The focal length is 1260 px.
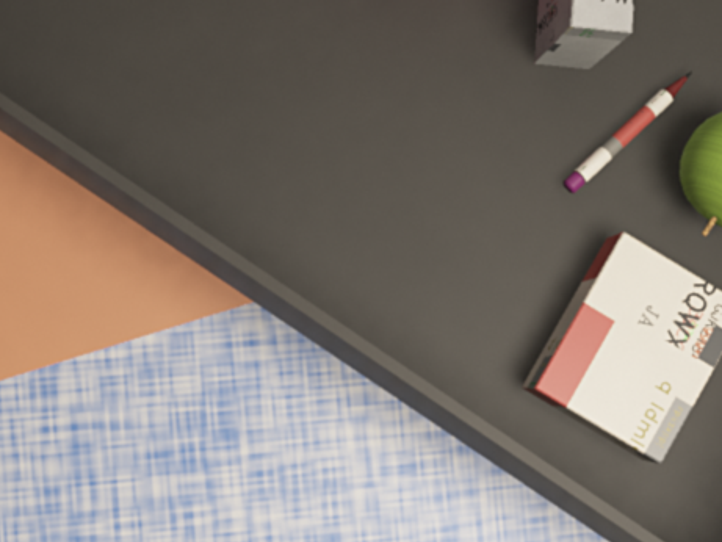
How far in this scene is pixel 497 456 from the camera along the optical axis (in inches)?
23.14

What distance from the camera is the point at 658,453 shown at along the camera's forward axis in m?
0.623

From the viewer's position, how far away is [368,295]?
0.644 m

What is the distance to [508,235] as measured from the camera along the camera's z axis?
654 mm

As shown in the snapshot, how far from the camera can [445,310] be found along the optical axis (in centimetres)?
64.7

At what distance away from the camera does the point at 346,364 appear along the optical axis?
25.10 inches

